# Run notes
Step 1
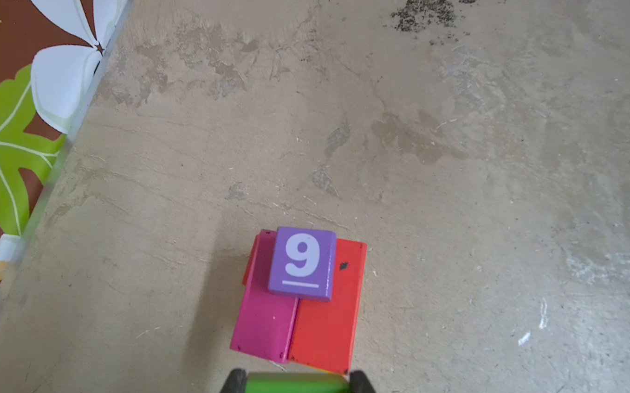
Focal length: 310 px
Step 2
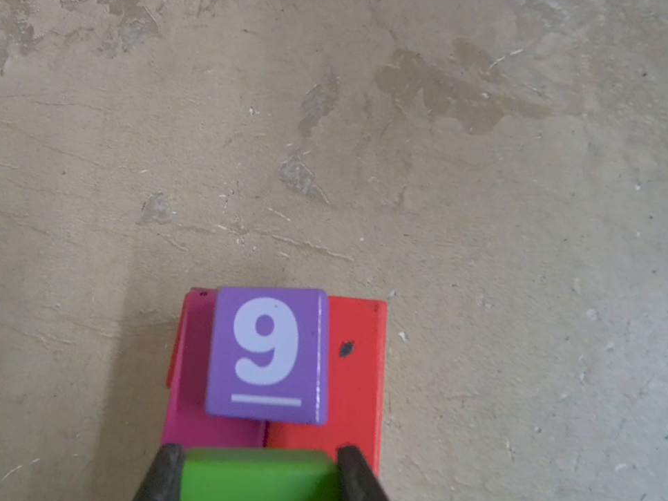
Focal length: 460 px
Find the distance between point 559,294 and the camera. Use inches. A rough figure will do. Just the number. 8
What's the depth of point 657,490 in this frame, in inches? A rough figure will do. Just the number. 7
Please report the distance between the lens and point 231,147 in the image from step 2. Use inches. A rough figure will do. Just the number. 9
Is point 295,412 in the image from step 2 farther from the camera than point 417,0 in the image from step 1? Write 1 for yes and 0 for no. 0
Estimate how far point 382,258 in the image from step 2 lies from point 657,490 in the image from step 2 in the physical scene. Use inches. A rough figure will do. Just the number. 4
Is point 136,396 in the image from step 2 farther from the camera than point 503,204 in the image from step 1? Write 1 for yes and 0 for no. 0
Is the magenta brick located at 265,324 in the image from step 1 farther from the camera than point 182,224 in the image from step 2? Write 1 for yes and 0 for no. 0
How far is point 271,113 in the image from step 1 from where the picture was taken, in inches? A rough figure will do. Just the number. 11
